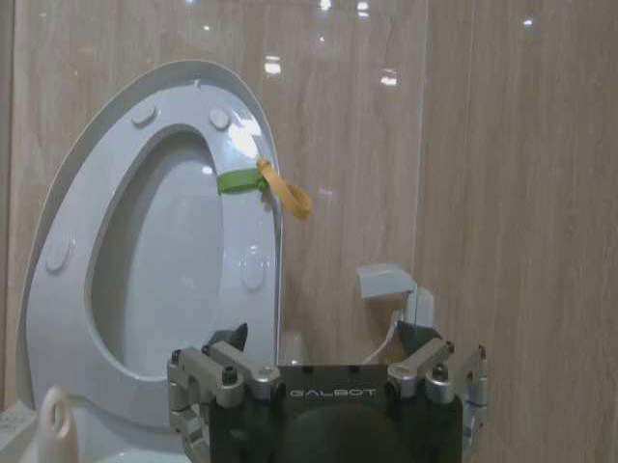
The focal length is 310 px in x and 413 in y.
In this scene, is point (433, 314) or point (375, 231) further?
point (375, 231)

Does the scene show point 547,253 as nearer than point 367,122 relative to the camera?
Yes

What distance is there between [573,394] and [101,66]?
1052 mm

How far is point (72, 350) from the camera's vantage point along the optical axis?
1.455ft

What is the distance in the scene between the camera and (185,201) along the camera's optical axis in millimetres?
531

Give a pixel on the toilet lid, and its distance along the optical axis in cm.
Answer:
(144, 242), 52.1 cm

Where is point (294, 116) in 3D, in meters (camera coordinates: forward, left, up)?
(0.830, 0.046, 0.239)

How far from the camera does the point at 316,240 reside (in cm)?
83.1

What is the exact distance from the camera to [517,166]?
0.417 m

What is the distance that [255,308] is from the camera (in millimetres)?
433

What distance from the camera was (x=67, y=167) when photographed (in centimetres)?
53.7

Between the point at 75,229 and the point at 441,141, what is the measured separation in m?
0.703

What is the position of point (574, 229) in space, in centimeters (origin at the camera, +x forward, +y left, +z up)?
(31.8, -27.0, 0.5)

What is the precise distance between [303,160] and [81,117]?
58.3 centimetres

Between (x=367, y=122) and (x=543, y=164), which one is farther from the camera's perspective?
(x=367, y=122)

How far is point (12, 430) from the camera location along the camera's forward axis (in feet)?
1.395

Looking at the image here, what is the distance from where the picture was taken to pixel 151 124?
0.541 m

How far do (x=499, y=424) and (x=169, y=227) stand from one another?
0.542m
